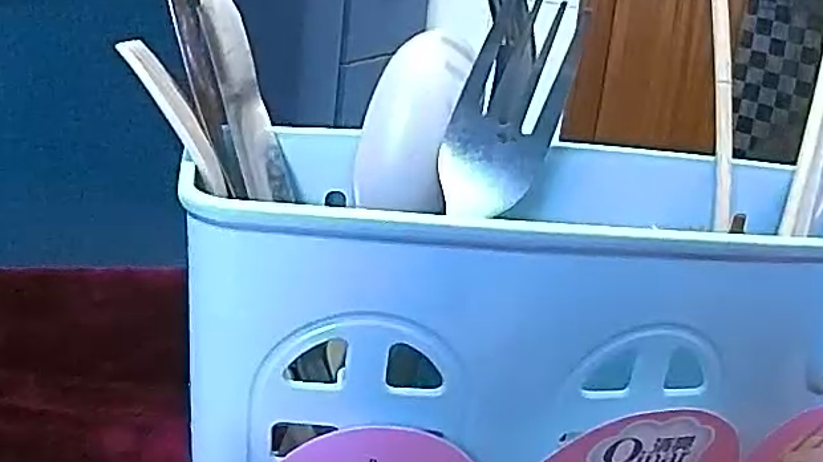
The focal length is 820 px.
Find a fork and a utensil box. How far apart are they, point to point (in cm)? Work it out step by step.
Fork: pixel (490, 158), depth: about 18.8 cm
Utensil box: pixel (607, 356), depth: about 15.7 cm
Gap in the image plane: about 4.8 cm
Depth gap = 18.8 - 15.7 = 3.1 cm
Distance = sqrt(gap in the image plane^2 + depth gap^2) = sqrt(4.8^2 + 3.1^2) = 5.7 cm
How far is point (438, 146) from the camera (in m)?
0.190
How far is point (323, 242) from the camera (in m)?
0.146
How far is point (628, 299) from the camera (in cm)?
15.2
